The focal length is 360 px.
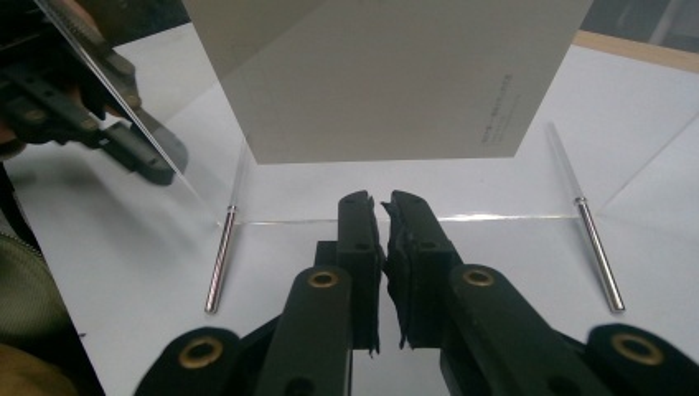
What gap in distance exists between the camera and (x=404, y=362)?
17.3 cm

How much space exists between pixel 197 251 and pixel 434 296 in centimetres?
18.9

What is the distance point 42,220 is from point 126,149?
4.79 inches

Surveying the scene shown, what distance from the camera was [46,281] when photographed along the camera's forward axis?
0.24 metres

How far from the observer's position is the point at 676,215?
0.742 feet

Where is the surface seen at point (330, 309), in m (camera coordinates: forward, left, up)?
(0.062, 0.003, -0.019)

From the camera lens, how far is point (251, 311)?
0.20 meters

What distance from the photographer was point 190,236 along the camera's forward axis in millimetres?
236

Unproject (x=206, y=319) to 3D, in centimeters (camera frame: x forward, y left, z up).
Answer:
(19.5, 7.7, -6.6)

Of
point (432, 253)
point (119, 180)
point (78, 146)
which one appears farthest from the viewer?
point (78, 146)

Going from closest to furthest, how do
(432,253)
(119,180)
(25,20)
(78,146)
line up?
1. (432,253)
2. (25,20)
3. (119,180)
4. (78,146)

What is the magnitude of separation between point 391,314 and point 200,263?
0.395 ft

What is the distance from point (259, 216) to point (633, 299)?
0.22 metres

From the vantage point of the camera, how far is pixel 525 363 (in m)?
0.05

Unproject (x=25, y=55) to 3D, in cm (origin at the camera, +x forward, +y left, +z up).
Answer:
(18.5, 16.8, 7.4)

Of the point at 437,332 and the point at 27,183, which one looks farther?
the point at 27,183

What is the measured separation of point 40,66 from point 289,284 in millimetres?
178

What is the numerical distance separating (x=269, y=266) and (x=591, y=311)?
0.18 m

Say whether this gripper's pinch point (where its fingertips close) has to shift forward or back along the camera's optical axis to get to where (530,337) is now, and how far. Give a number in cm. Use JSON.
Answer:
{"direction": "back", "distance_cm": 5.8}

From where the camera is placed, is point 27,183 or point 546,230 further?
point 27,183

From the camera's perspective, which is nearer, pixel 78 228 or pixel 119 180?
pixel 78 228

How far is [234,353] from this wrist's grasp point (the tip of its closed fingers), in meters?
0.07

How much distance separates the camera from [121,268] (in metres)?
0.22

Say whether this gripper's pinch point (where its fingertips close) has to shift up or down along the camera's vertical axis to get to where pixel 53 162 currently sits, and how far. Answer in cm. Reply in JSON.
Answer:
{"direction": "up", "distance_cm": 3.7}

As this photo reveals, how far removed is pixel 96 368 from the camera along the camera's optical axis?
0.18 m

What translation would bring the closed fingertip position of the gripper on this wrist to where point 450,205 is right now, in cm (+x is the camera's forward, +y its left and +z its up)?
(11.6, -5.6, 0.2)

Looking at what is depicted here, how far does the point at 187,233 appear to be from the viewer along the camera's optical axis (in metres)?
0.24
